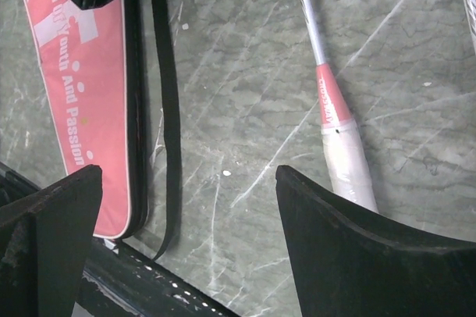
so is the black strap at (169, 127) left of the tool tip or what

yes

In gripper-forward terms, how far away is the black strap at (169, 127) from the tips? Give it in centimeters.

14.0

